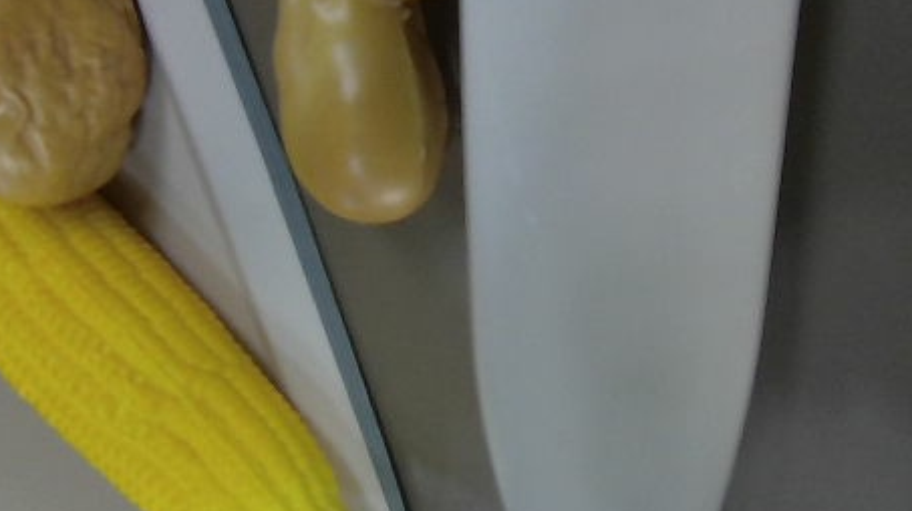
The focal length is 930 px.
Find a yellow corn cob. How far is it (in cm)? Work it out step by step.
Location: (67, 300)
Edges: (80, 452), (217, 316)
Size in pixels = √((217 − 80)² + (452 − 316)²) = 193 px
True size ≈ 5.3 cm
Depth = focal length × true size ÷ size in pixels = 930 × 5.3 ÷ 193 = 25.5 cm
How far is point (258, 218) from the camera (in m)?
0.242
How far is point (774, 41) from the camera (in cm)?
12.2
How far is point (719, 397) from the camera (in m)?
0.129
